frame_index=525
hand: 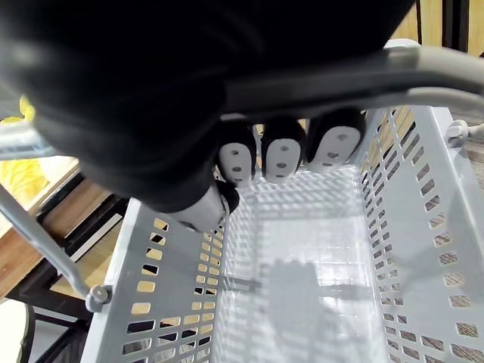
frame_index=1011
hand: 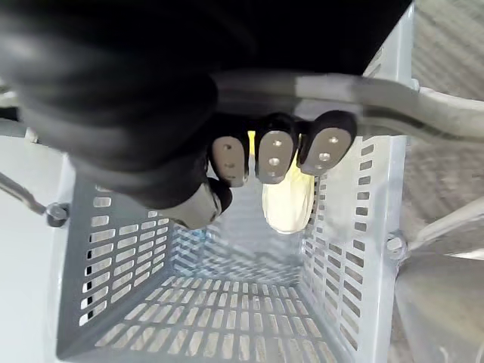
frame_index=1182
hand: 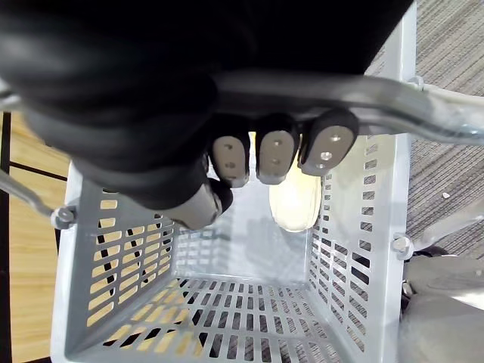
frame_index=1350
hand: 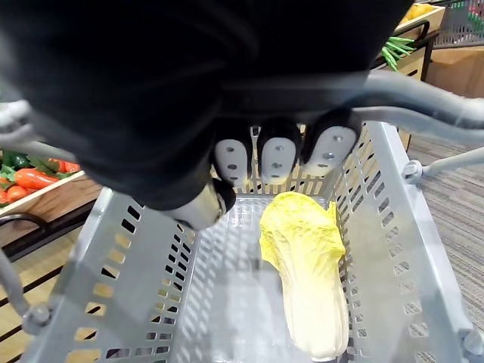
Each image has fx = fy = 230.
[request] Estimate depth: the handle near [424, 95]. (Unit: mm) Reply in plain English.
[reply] From the look of it, the handle near [424, 95] is 66 mm from the camera.
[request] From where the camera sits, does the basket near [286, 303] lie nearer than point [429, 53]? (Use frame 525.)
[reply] No.
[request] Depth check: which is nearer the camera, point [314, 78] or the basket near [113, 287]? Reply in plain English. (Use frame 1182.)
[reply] Of point [314, 78] and the basket near [113, 287], the one in front from the camera's view is point [314, 78].
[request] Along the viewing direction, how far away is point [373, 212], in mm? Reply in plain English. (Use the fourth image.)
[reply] The distance between the lens and point [373, 212] is 210 mm.
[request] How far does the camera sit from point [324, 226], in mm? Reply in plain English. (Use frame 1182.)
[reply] The camera's distance to point [324, 226] comes out to 293 mm.
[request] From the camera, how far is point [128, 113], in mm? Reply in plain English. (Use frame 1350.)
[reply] In camera coordinates, point [128, 113] has a depth of 51 mm.
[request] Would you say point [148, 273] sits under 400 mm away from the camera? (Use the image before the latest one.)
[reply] Yes.
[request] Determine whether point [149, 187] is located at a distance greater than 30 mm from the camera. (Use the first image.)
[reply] Yes.
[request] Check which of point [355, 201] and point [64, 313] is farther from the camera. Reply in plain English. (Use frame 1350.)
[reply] Depth comparison of point [355, 201] and point [64, 313]: the farther is point [355, 201].
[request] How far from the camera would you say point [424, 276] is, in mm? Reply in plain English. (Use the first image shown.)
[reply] The z-distance from the camera to point [424, 276] is 178 mm.
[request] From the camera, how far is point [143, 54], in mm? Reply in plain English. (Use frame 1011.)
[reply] The depth of point [143, 54] is 43 mm.
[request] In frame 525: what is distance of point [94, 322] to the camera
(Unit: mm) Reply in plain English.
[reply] The camera is separated from point [94, 322] by 156 mm.
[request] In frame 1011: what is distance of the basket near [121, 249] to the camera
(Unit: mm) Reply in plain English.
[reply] From where the picture was taken, the basket near [121, 249] is about 243 mm away.
